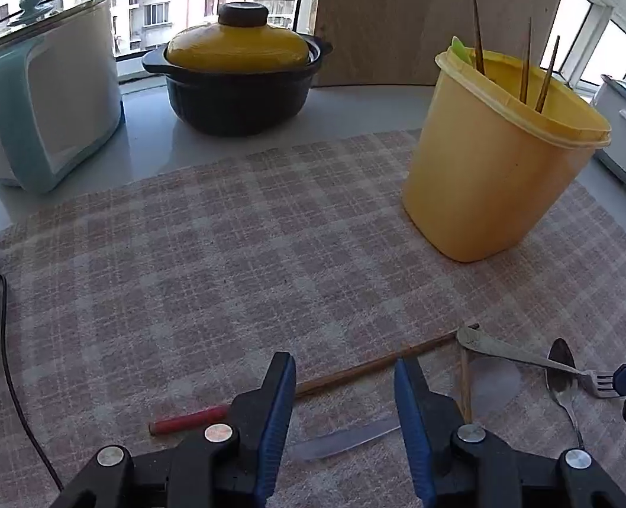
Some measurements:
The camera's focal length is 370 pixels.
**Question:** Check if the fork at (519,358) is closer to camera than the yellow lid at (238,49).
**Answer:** yes

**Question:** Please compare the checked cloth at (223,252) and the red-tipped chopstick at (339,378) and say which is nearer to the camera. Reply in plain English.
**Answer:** In the comparison between the checked cloth at (223,252) and the red-tipped chopstick at (339,378), the closer to the camera is the red-tipped chopstick.

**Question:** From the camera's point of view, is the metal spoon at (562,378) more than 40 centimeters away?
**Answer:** no

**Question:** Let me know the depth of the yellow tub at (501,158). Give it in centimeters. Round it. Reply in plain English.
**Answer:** The camera is separated from the yellow tub at (501,158) by 20 centimeters.

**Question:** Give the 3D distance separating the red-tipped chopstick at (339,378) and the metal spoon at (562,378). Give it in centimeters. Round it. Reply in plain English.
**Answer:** In the real scene, the red-tipped chopstick at (339,378) and the metal spoon at (562,378) are separated by 17 centimeters, point to point.

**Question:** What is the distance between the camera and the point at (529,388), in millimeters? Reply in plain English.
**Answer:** The range from the camera to the point at (529,388) is 209 millimeters.

